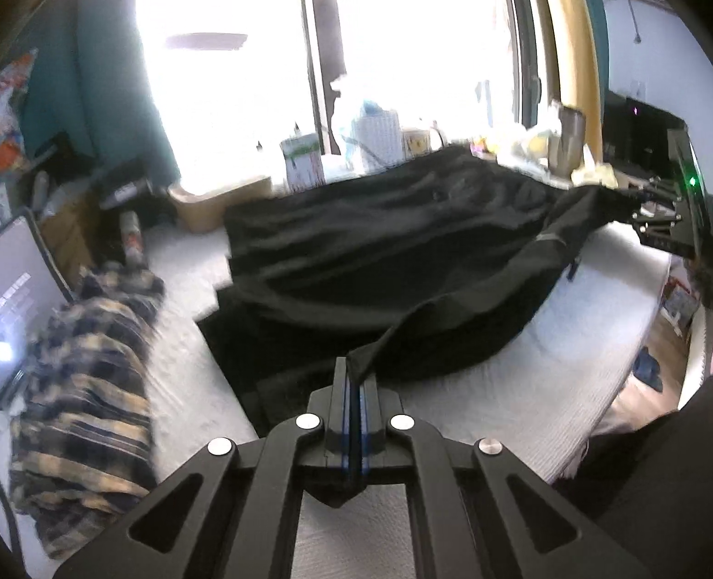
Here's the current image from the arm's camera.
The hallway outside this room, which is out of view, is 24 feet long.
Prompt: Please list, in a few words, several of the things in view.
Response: Gripper, dark cloth, plaid fabric, window, curtains, screen

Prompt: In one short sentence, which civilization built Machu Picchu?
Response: Machu Picchu was built by the Inca civilization.

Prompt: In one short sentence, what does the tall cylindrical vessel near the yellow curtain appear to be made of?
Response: It appears to be made of metal.

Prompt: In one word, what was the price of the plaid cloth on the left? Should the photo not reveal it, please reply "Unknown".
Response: Unknown

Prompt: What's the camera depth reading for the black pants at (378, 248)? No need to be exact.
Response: 23 centimeters

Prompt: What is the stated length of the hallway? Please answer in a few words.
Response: 24 feet

